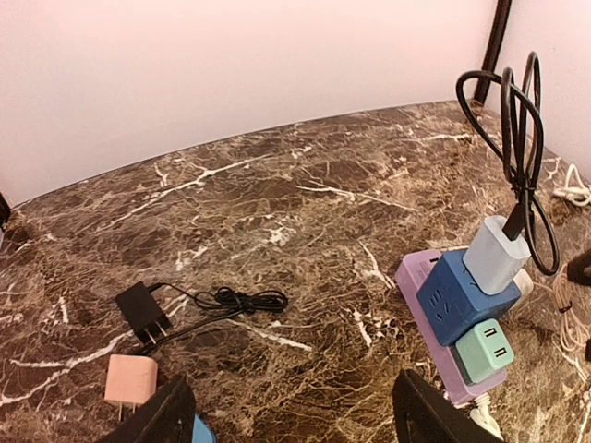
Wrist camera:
* **the spot at (367, 372) camera range (cm):** 25
* **farther from viewpoint the spot at (544, 244) vs the spot at (366, 370):** spot at (544, 244)
* **the spot at (88, 309) z distance from camera (cm):** 29
* **depth at the spot at (220, 187) (cm):** 43
